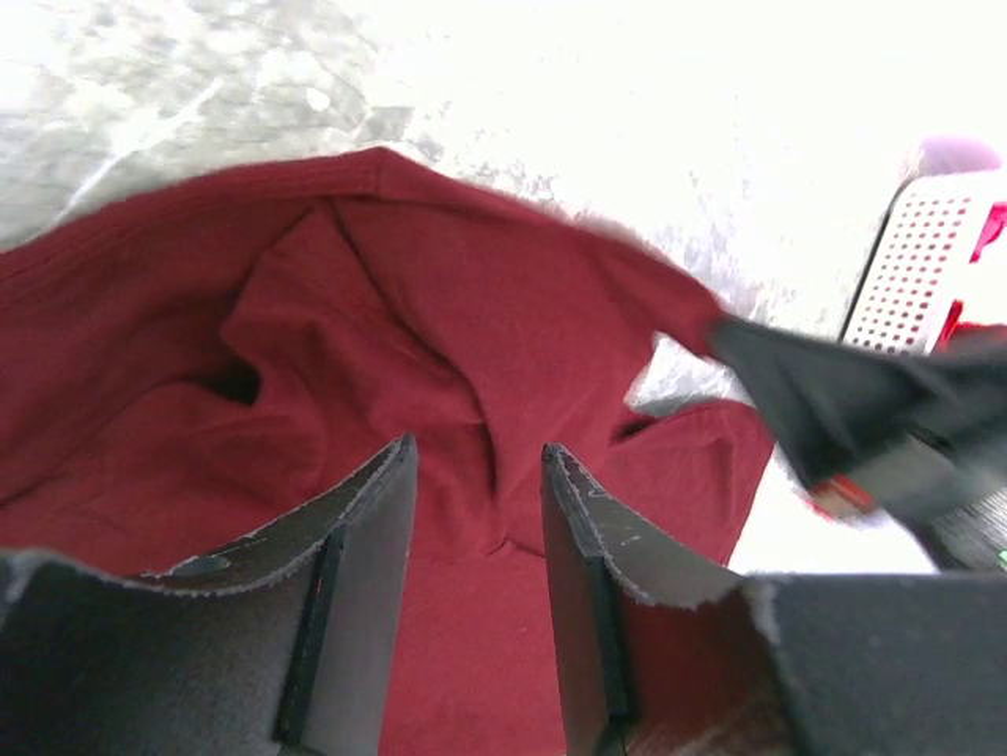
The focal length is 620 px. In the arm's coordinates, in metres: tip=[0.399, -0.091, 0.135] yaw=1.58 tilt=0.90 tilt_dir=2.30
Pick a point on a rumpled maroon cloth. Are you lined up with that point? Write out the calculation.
Rumpled maroon cloth: at (394, 300)
Where the gripper would land if lowered straight down: (284, 358)
Error right in the picture ≈ 0.045 m
Error up in the picture ≈ 0.016 m
Picture right, in the arm's axes = (cos(yaw), sin(yaw)) = (cos(1.58), sin(1.58)) = (-0.009, 1.000)
Picture up, in the arm's axes = (-sin(yaw), cos(yaw)) = (-1.000, -0.009)
Move = error right × picture right + error up × picture up = 0.045 × (-0.009, 1.000) + 0.016 × (-1.000, -0.009) = (-0.016, 0.045) m
Target = tip + move = (0.399, -0.091) + (-0.016, 0.045) = (0.383, -0.046) m
Distance to move = √((-0.016)² + 0.045²) = 0.048 m
Lined up (within 0.02 m)? 0.048 ≥ 0.02, so no
